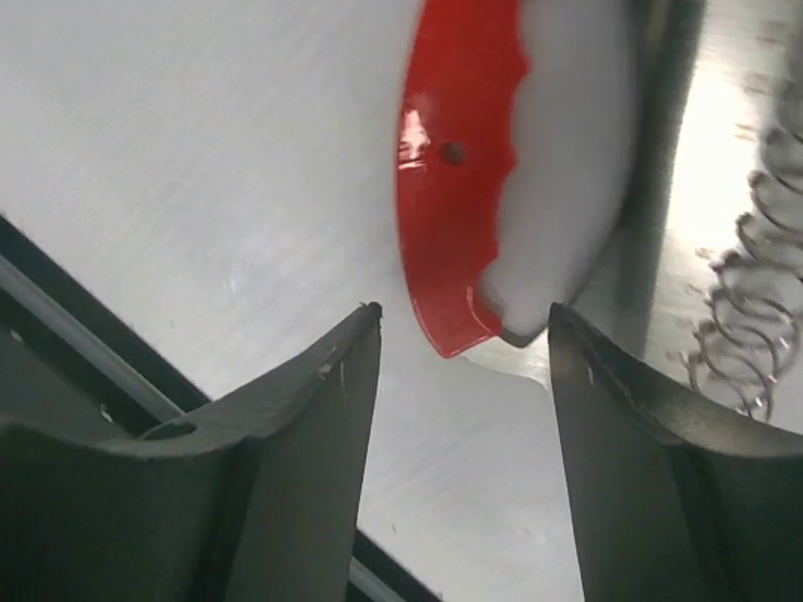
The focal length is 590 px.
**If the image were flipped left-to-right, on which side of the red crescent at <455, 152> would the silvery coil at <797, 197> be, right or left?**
left

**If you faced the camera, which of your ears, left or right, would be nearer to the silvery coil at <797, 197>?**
left

